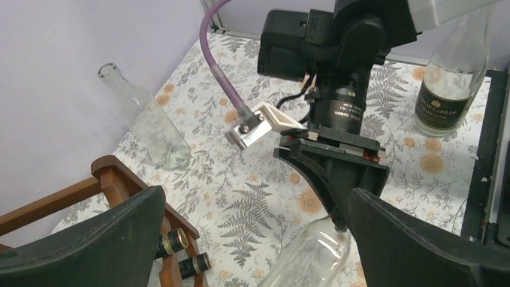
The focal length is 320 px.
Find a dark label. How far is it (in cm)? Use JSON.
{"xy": [439, 111], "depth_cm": 52.5}
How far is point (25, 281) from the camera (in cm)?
6.0
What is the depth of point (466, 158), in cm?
55.6
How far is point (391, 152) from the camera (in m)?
0.592
